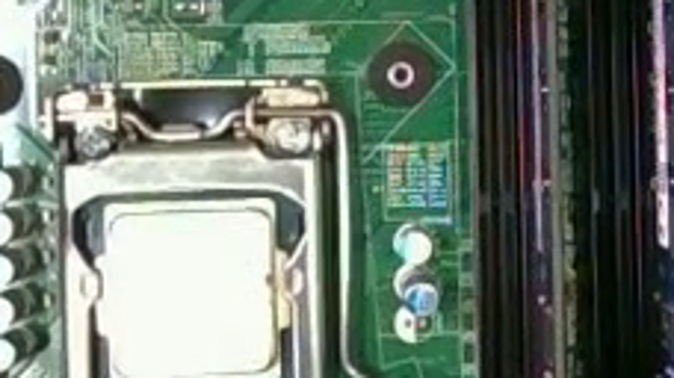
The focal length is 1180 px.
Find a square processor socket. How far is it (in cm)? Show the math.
Pixel: (214, 335)
Opposite edges: (100, 297), (278, 292)
Apparent size = sqrt((278 - 100)**2 + (297 - 292)**2) = 178 px
Physical size ~ 3.1 cm
Distance from the camera = focal length * physical size / apparent size = 1180 * 3.1 / 178 = 20.6 cm
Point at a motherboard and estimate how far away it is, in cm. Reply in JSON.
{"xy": [122, 231], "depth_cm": 20.8}
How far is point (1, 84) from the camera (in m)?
0.212
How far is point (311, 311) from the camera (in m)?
0.210
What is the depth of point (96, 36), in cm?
21.3
